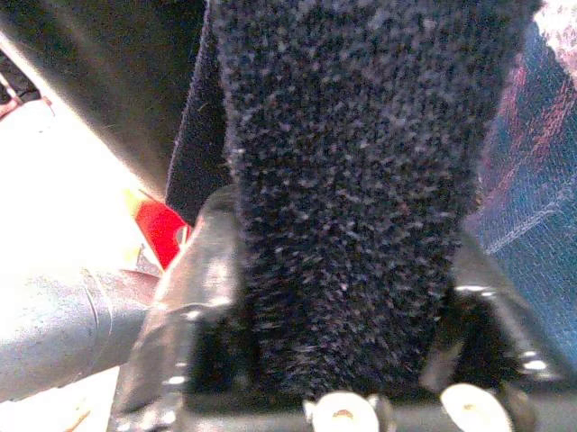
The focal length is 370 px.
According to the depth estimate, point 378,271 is 0.058 metres from the camera.
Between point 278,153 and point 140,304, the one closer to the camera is point 278,153.
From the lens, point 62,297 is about 0.241 metres away.
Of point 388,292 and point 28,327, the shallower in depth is point 388,292.
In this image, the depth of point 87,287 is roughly 0.261 metres.
